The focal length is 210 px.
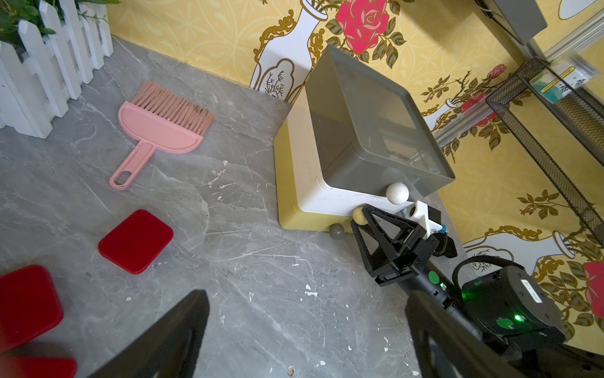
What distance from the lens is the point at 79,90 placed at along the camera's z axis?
310 millimetres

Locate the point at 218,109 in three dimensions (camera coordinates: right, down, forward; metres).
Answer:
(-0.179, -0.144, 0.440)

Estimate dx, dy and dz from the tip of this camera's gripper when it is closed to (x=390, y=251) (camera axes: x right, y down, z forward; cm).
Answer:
(11.6, 3.5, 18.7)

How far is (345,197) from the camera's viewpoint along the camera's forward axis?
0.306 m

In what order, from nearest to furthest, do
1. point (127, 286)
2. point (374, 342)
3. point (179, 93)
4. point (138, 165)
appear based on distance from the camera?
point (127, 286) < point (138, 165) < point (374, 342) < point (179, 93)

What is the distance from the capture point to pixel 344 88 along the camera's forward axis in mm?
286

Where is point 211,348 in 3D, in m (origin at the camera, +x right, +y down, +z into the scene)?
(-0.112, 0.187, 0.255)

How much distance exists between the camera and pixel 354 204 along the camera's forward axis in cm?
33.1

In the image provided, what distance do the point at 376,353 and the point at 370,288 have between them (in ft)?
0.316

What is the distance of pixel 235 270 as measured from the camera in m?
0.310

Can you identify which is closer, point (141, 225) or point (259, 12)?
point (141, 225)

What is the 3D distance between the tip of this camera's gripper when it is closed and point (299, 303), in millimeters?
269

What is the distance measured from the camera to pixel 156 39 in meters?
0.433

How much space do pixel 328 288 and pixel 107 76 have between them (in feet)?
1.656

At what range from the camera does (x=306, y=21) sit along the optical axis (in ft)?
1.482

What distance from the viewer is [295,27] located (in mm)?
457

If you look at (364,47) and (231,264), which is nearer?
(231,264)

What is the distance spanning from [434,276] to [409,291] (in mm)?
41

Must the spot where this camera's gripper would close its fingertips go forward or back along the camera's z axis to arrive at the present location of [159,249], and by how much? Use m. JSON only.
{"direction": "forward", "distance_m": 0.164}

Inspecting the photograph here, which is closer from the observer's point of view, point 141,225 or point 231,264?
point 141,225

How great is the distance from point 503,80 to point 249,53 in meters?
0.787

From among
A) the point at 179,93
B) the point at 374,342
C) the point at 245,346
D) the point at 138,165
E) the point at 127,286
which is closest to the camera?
the point at 127,286

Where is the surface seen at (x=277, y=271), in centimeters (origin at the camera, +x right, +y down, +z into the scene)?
(-4.3, 13.3, 34.0)

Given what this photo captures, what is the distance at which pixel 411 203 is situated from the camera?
35.6 centimetres

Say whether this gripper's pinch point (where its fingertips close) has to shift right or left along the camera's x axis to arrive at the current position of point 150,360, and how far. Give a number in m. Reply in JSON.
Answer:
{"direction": "left", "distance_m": 0.049}

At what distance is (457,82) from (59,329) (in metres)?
0.942

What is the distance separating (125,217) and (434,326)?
1.132ft
